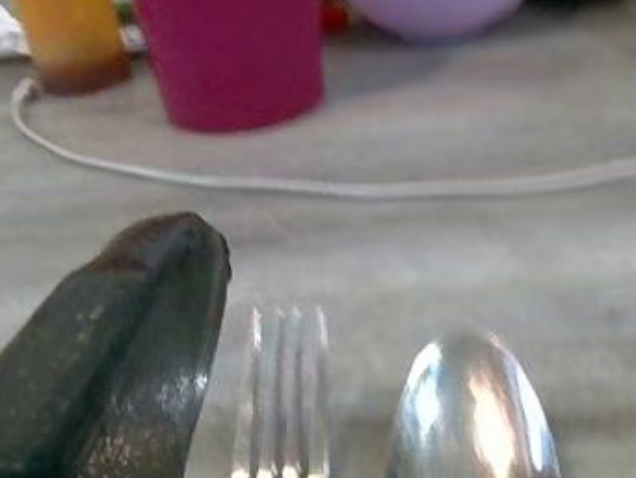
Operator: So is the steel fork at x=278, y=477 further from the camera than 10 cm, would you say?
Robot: Yep
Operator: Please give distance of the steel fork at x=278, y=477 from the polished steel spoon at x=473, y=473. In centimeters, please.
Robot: Somewhere around 4.9 cm.
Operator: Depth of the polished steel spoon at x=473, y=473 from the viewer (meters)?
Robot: Roughly 0.164 m from the viewpoint.
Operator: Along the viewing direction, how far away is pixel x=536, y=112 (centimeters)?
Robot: The camera is 35.8 cm from pixel x=536, y=112.
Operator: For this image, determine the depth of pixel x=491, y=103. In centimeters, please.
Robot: Roughly 37.4 cm from the viewpoint.
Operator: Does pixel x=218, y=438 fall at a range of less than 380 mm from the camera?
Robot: Yep
